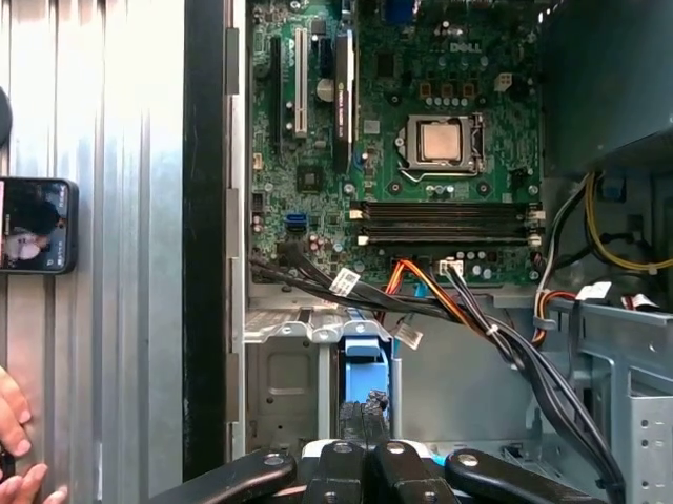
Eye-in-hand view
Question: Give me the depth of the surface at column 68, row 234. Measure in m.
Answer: ~0.339 m

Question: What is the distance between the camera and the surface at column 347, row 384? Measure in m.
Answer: ~0.203 m

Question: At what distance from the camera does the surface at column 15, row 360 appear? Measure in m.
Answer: ~0.348 m

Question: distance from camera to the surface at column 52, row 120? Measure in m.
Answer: ~0.352 m

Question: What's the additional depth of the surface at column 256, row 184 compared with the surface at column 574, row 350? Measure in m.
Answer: ~0.056 m

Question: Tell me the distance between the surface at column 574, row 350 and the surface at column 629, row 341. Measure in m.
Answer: ~0.040 m

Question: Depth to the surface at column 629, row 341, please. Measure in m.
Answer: ~0.251 m

